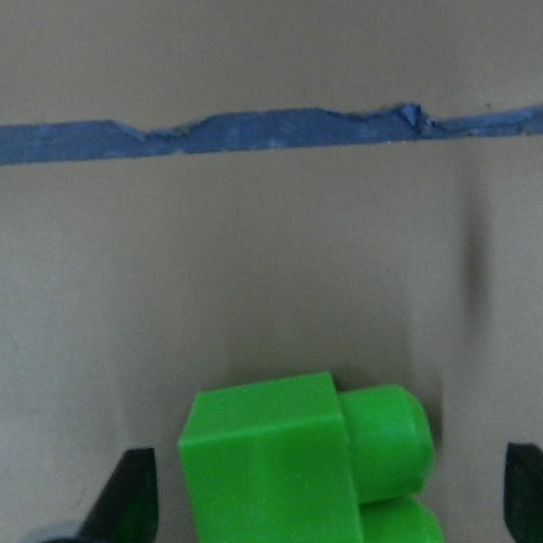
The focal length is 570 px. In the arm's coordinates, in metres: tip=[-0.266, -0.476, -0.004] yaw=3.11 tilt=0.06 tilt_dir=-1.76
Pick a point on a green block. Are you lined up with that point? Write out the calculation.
Green block: at (284, 457)
Where the gripper would land: (327, 459)
Error right in the image ≈ -0.011 m
Error up in the image ≈ 0.014 m
Image right, in the arm's axes = (cos(yaw), sin(yaw)) = (cos(3.11), sin(3.11)) = (-1.000, 0.032)
Image up, in the arm's axes = (-sin(yaw), cos(yaw)) = (-0.032, -1.000)
Move = error right × image right + error up × image up = -0.011 × (-1.000, 0.032) + 0.014 × (-0.032, -1.000) = (0.011, -0.014) m
Target = tip + move = (-0.266, -0.476) + (0.011, -0.014) = (-0.255, -0.490) m
Distance to move = √(0.011² + (-0.014)²) = 0.018 m
Lined up (within 0.02 m)? 0.018 < 0.02, so yes
